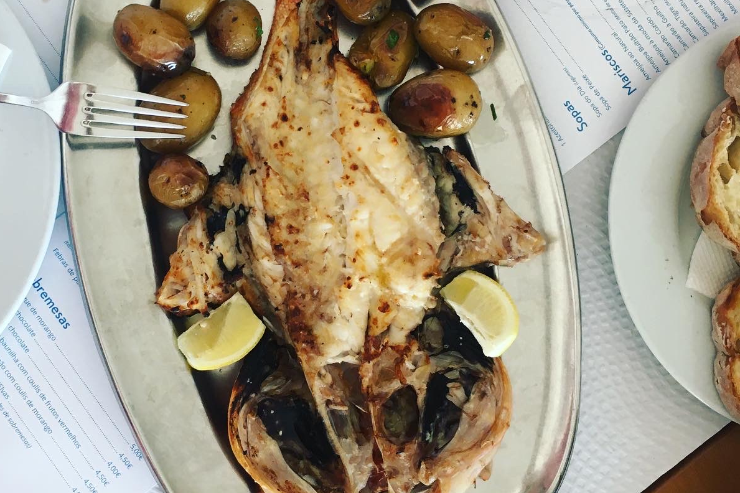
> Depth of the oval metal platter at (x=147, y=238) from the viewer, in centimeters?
approx. 61.1 centimeters
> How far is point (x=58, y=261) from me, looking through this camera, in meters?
approx. 0.631 meters
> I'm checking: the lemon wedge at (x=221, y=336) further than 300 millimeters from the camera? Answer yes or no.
yes
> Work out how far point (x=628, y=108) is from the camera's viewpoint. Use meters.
approx. 0.655 meters
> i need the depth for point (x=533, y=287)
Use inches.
approx. 24.6 inches
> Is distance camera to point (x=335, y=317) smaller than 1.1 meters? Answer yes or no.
yes
